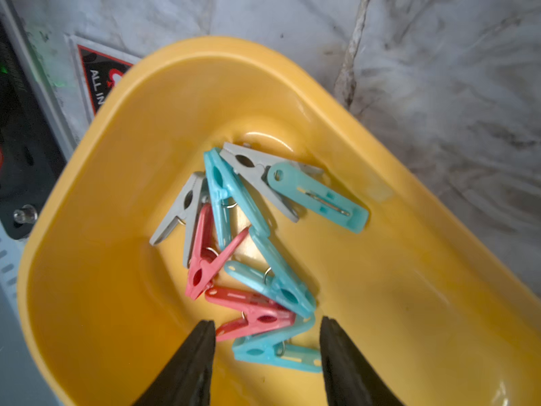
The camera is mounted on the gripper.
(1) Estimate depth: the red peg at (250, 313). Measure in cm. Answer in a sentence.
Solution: The red peg at (250, 313) sits 13.5 cm from the camera.
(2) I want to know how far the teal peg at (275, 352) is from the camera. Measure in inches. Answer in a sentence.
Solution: From the lens, the teal peg at (275, 352) is about 5.4 in away.
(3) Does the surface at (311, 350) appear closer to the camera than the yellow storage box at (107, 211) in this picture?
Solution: no
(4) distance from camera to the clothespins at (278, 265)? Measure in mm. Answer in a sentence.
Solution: In this image, the depth of the clothespins at (278, 265) is roughly 128 mm.
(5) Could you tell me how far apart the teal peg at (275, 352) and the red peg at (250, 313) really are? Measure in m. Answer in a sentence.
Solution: Taking depth into account, the teal peg at (275, 352) and the red peg at (250, 313) are 0.027 m apart.
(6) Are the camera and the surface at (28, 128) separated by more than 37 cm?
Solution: no
